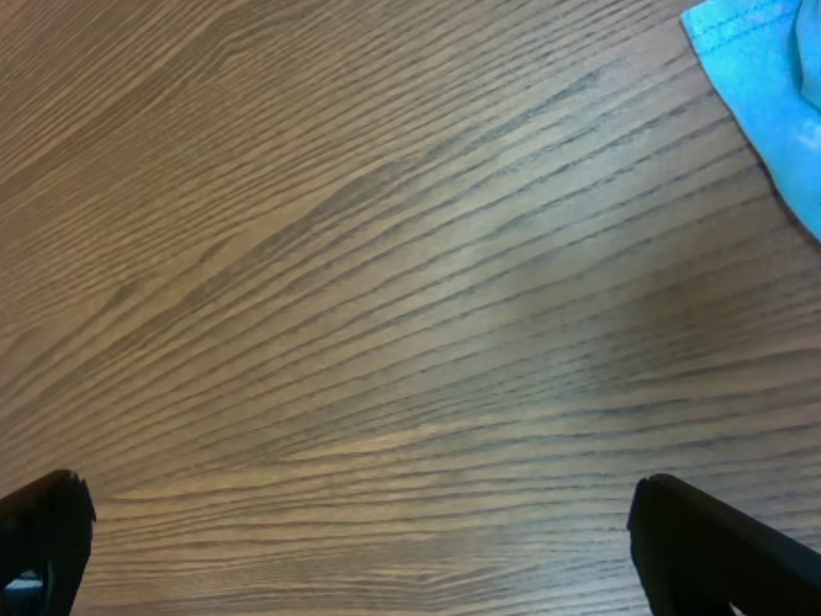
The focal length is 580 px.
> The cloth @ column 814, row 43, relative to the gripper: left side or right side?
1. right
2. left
1
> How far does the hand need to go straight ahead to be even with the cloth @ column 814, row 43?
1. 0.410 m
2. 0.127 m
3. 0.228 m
2
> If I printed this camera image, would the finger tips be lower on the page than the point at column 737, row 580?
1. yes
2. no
2
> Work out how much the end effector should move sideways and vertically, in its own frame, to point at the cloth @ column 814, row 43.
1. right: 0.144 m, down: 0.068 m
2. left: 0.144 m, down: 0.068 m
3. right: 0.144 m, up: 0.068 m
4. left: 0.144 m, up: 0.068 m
3
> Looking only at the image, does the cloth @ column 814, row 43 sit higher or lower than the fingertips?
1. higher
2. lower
1
